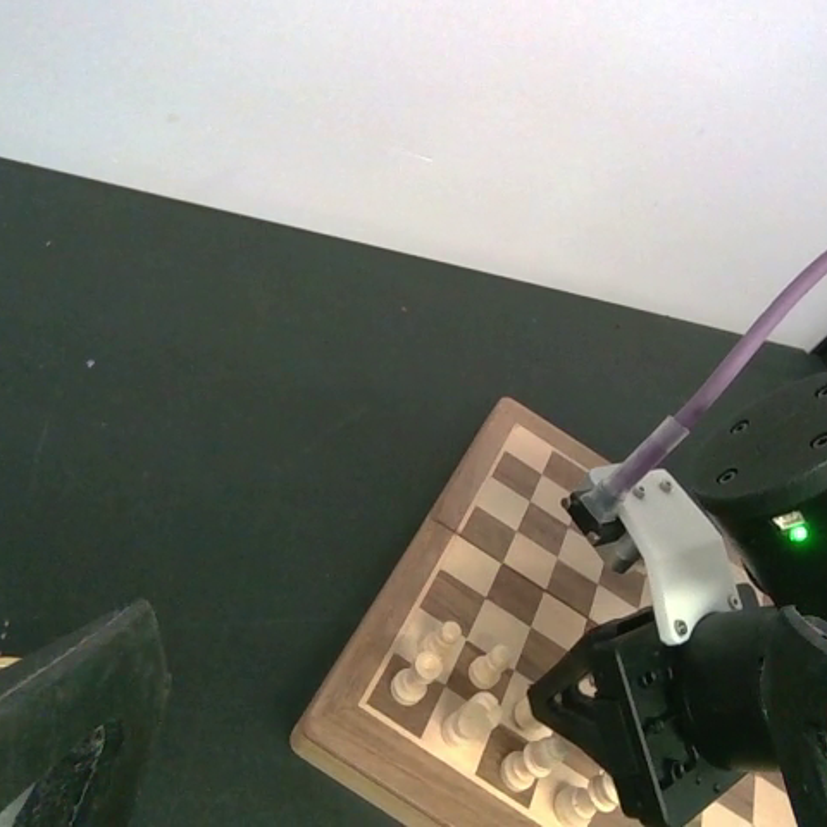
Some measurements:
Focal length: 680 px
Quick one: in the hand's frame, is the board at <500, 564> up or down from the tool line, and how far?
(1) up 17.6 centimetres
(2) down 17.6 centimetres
2

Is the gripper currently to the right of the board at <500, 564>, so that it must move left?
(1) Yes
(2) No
2

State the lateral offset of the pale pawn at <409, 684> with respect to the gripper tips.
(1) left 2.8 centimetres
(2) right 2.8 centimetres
1

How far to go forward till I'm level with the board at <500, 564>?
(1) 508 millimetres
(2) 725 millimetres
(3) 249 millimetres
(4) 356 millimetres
3

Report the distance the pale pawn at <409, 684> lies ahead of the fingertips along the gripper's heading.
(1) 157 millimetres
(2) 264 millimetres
1

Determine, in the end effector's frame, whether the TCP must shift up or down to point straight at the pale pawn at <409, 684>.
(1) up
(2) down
2

